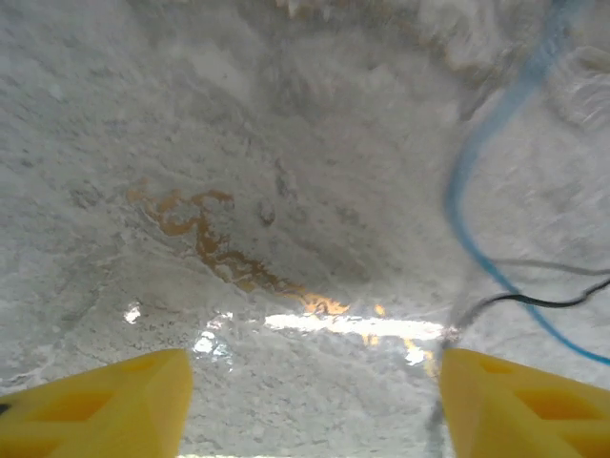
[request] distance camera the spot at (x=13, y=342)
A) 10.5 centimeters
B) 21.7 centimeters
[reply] A) 10.5 centimeters
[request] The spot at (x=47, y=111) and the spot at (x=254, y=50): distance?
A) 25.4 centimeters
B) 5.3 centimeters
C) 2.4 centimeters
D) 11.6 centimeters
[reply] B) 5.3 centimeters
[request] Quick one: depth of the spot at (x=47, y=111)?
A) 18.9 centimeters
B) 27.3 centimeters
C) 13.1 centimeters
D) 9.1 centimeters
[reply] D) 9.1 centimeters
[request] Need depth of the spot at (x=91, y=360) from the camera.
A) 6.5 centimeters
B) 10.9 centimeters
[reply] B) 10.9 centimeters
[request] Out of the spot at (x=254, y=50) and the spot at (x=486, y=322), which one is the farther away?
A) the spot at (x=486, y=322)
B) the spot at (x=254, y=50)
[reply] A) the spot at (x=486, y=322)
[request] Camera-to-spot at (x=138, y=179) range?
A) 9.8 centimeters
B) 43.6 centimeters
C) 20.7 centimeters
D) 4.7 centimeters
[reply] A) 9.8 centimeters
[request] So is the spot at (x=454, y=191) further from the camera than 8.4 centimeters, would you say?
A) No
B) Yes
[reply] B) Yes
